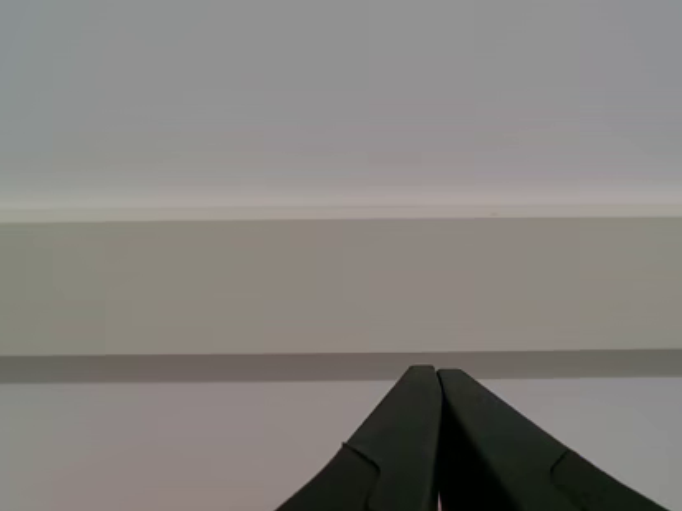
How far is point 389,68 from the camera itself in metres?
0.351

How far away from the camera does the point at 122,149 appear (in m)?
0.377

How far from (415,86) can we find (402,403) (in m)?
0.291

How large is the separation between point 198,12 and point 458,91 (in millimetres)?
147

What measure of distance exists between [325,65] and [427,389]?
289 mm

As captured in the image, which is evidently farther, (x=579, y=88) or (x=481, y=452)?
(x=579, y=88)

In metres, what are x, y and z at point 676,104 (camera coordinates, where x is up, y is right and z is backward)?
(0.084, 0.187, -0.346)

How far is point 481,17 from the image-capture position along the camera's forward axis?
0.340 meters

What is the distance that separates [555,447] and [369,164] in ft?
1.003

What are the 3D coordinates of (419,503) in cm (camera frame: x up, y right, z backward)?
(-2.4, 0.8, -6.0)

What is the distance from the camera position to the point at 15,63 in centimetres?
36.6

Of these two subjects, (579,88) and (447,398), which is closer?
(447,398)

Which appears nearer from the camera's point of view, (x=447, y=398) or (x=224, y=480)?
(x=447, y=398)

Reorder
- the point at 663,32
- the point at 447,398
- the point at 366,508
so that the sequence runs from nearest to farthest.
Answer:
the point at 366,508
the point at 447,398
the point at 663,32

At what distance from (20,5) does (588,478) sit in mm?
386

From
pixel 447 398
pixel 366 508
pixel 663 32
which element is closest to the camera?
pixel 366 508

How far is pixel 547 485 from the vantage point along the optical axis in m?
0.063

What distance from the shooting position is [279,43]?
352 millimetres

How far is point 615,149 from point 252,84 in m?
0.208

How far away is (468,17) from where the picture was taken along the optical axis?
1.117 feet

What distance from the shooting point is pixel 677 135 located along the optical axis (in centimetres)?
35.1

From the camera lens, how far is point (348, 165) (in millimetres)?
371

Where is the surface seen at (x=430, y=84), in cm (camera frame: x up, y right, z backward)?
(9.4, 5.0, -35.2)
